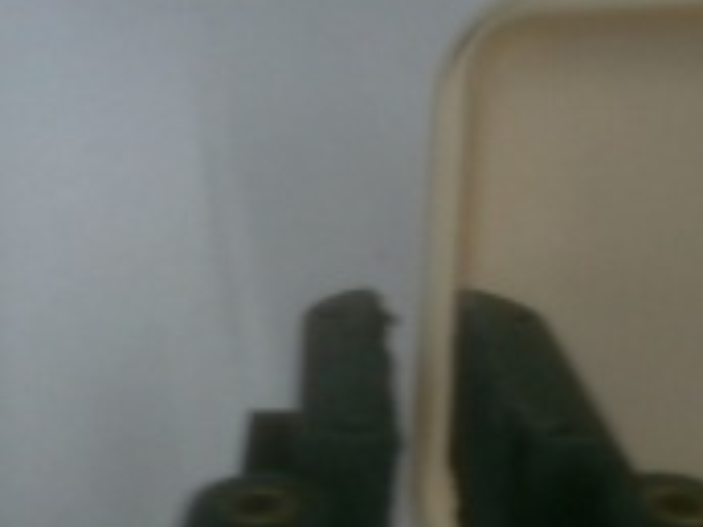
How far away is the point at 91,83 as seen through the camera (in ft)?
0.630

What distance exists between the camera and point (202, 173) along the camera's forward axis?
0.189 meters

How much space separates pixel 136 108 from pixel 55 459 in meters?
0.076

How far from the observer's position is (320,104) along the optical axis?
200 millimetres

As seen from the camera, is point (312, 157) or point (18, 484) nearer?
point (18, 484)

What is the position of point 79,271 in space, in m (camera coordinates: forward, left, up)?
(0.176, 0.054, -0.002)

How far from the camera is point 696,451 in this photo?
0.375 feet

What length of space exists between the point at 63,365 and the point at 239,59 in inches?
3.09

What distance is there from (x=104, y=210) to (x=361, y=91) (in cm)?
6.3

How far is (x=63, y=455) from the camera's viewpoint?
6.42 inches

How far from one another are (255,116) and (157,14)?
0.033 m

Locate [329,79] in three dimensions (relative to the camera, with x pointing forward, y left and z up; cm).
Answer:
(20.3, 0.5, 4.1)

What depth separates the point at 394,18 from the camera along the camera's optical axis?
212 millimetres

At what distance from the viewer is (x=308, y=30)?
8.12 inches

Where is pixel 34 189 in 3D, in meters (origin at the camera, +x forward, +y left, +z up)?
(0.181, 0.065, 0.015)

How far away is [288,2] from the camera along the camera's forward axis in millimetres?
208

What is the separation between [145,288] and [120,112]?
0.040 metres

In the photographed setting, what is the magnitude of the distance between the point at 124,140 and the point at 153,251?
2.6cm

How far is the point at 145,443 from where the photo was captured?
16.6 centimetres
